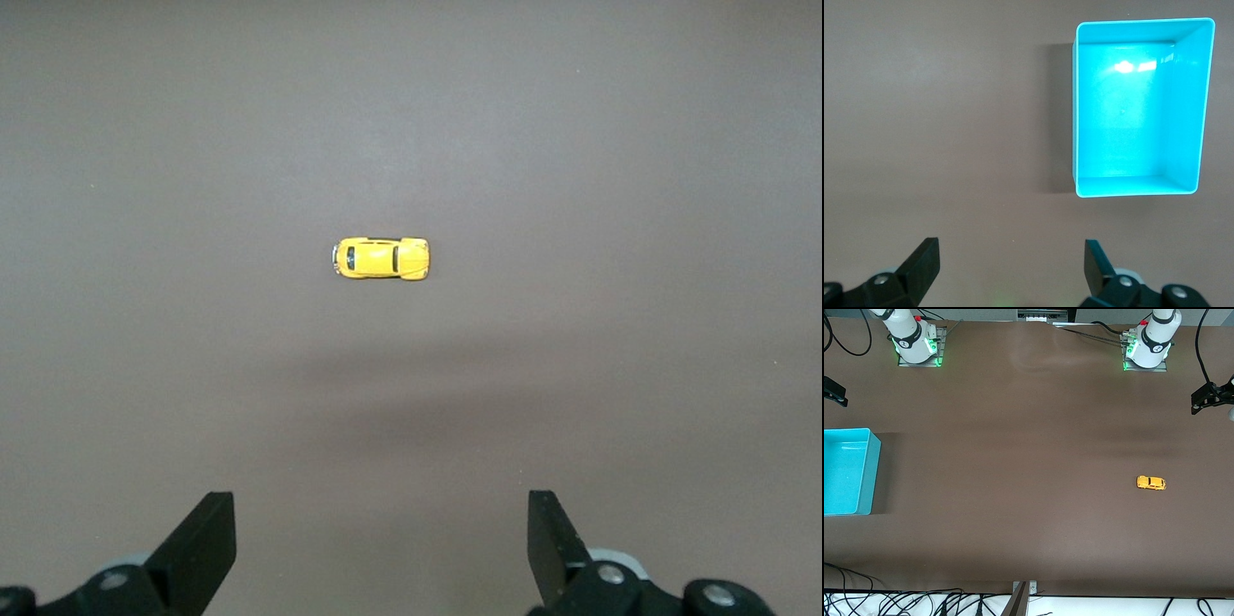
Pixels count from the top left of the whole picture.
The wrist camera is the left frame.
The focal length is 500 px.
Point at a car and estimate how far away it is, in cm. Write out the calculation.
Pixel: (380, 257)
Endpoints: (333, 259), (429, 259)
Span in pixels = 429 - 333 = 96 px
Physical span ~ 11.0 cm
Distance = focal length * physical span / span in pixels = 500 * 11.0 / 96 = 57.3 cm
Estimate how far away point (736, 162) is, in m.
0.57
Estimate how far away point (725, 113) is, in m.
0.56
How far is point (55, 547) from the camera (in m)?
0.65
